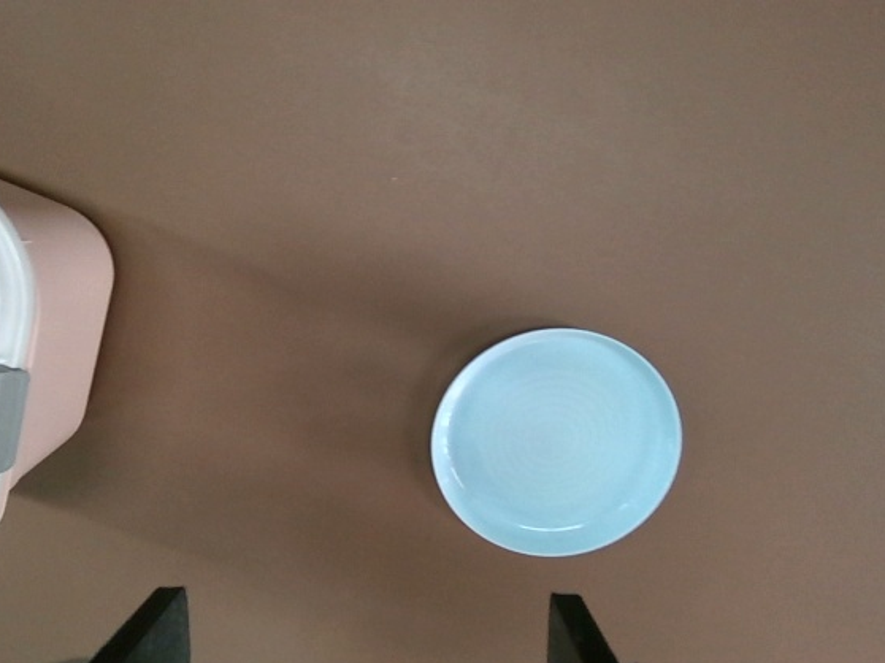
Based on this wrist cam shot, is the blue plate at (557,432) left of where the TCP is now? True or false? False
In gripper-forward terms, how far away is the blue plate from the tips? Round it. Answer in a sentence. The blue plate is 31cm ahead.
